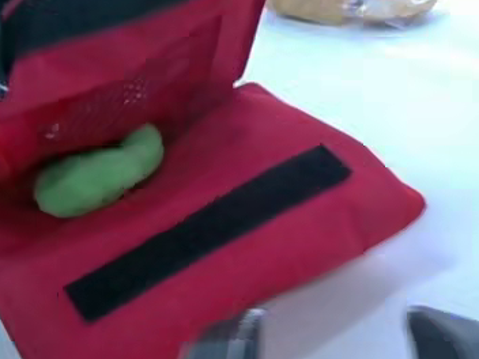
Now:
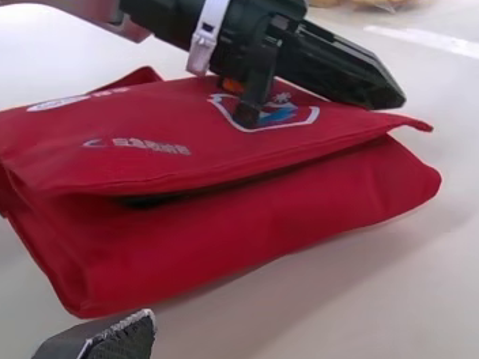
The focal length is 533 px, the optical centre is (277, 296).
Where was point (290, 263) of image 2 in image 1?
[269, 303]
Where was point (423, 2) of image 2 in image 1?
[434, 16]
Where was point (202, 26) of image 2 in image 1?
moved
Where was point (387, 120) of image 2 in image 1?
moved
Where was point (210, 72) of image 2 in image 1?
moved
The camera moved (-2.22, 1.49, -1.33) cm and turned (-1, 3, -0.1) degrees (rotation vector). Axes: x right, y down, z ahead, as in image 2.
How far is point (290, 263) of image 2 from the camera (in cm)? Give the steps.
Same point in image 1: (269, 303)
Lens distortion: small
Corrected for the turn = (269, 303) rotated by (1, -3, 0.1) degrees = (241, 294)
Shift in x = 241 - 290 = -49 px
Pixels from centre = 241 - 277 = -36 px
Depth = (focal length · move right - pixels from centre · move ahead) / shift = (533 · (-2.22) - (-36) · (-1.33)) / (-49) = (-1183.26 - 47.88) / (-49) = -1231.14 / (-49) = 25.1 cm
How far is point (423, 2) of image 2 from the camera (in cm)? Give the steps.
Same point in image 1: (434, 16)
Lens distortion: small
Corrected for the turn = (434, 16) rotated by (1, -3, 0.1) degrees = (406, 8)
Shift in x = 406 - 423 = -17 px
Pixels from centre = 406 - 277 = 129 px
Depth = (focal length · move right - pixels from centre · move ahead) / shift = (533 · (-2.22) - 129 · (-1.33)) / (-17) = (-1183.26 - (-171.57)) / (-17) = -1011.69 / (-17) = 59.5 cm
